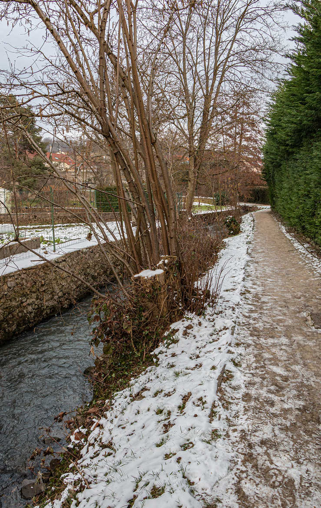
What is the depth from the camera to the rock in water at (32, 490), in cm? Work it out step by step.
Opposite edges: (20, 489), (45, 489)
True size across the line of sight ≈ 21.9 cm
Size in pixels = 45 − 20 = 25 px
Focal length ≈ 300 px
Depth = focal length × true size ÷ size in pixels = 300 × 21.9 ÷ 25 = 262.8 cm
